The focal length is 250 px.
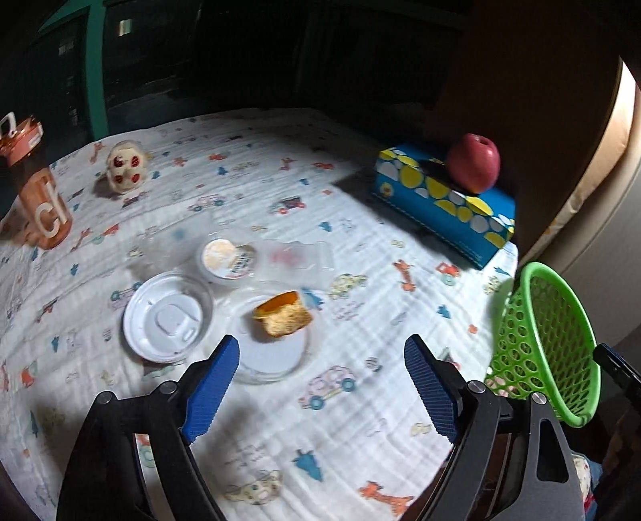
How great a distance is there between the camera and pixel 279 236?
299 mm

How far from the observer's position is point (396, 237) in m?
0.33

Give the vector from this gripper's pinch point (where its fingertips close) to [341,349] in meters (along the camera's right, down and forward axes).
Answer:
(0.020, 0.036, 0.089)

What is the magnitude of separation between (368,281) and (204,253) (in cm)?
17.7

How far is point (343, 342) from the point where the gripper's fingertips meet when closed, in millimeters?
101

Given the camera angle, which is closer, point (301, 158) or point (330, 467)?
point (330, 467)

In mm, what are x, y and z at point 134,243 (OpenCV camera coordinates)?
(-238, -37, 250)

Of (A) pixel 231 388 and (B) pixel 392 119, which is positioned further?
(B) pixel 392 119

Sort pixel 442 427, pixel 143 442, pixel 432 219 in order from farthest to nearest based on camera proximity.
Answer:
pixel 432 219, pixel 143 442, pixel 442 427

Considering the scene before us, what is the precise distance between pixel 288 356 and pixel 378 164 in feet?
0.96

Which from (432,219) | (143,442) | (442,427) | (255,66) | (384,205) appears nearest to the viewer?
(442,427)

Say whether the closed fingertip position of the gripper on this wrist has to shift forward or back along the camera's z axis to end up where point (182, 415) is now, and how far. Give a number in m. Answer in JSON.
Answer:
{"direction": "back", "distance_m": 0.071}

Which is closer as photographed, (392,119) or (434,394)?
(434,394)

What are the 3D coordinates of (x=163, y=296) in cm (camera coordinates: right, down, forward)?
(-16.2, 2.5, 21.9)

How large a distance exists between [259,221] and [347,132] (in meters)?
0.45

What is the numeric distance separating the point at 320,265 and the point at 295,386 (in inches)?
5.46

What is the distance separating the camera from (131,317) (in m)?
0.19

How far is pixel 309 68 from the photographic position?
0.58m

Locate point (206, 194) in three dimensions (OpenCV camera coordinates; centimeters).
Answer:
(-16.9, -11.7, 32.8)

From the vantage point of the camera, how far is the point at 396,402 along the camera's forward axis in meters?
0.19

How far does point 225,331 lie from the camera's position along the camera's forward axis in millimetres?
212

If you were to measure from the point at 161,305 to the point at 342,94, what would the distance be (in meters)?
0.74

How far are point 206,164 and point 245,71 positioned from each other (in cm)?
36.2

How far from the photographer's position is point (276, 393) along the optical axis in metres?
0.18

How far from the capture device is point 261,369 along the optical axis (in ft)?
0.64

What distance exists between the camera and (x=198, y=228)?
8.95 inches

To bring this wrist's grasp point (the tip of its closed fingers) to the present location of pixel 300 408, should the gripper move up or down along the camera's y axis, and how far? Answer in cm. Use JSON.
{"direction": "down", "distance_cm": 7.6}
